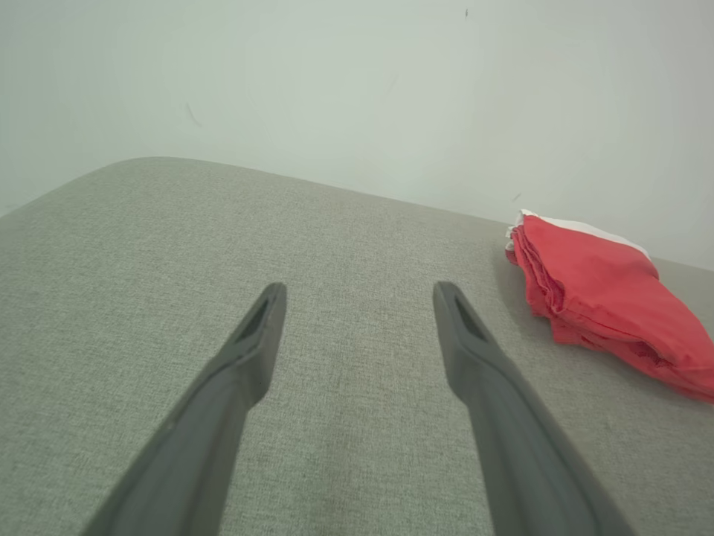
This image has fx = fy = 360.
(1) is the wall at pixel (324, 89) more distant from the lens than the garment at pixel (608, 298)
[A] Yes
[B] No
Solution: [A] Yes
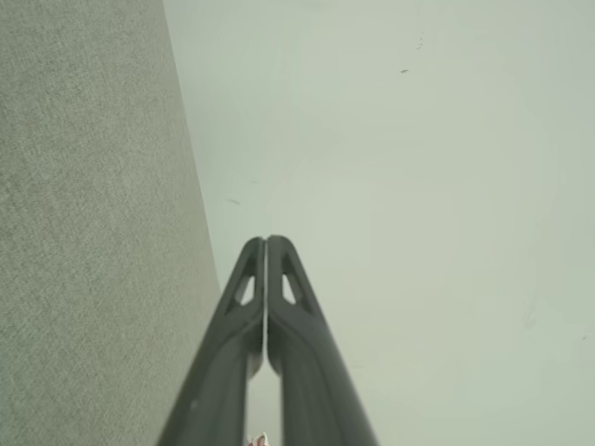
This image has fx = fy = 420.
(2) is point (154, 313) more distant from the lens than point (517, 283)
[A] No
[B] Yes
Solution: [A] No
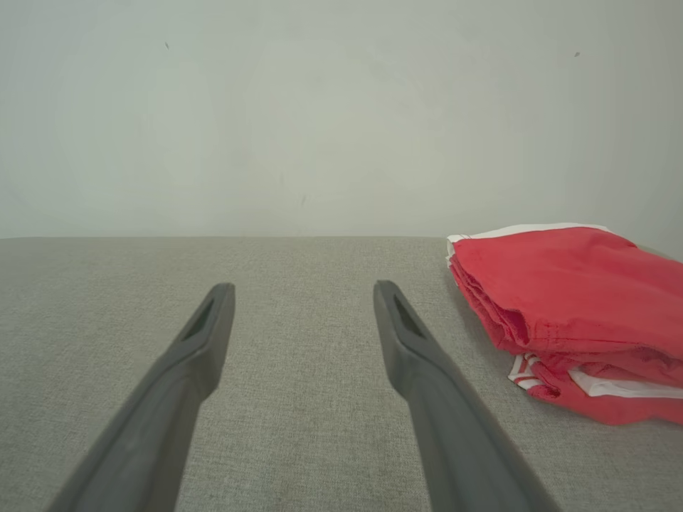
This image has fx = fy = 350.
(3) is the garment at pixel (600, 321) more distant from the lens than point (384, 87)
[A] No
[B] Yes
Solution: [A] No
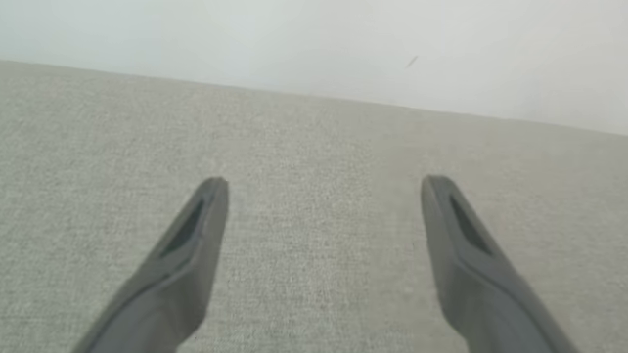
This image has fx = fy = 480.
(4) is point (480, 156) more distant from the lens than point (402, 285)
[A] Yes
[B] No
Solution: [A] Yes
